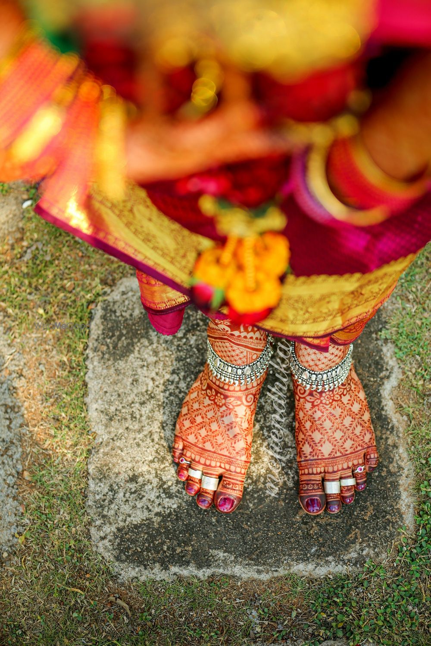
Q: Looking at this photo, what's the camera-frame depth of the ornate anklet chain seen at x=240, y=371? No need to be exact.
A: around 31 in
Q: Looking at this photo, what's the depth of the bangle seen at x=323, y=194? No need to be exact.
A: around 19 in
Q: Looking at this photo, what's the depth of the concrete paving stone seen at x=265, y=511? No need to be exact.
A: around 33 in
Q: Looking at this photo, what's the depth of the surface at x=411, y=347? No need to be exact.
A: around 35 in
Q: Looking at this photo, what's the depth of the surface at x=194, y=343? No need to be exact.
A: around 36 in
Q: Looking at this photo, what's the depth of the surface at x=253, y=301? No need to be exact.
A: around 21 in
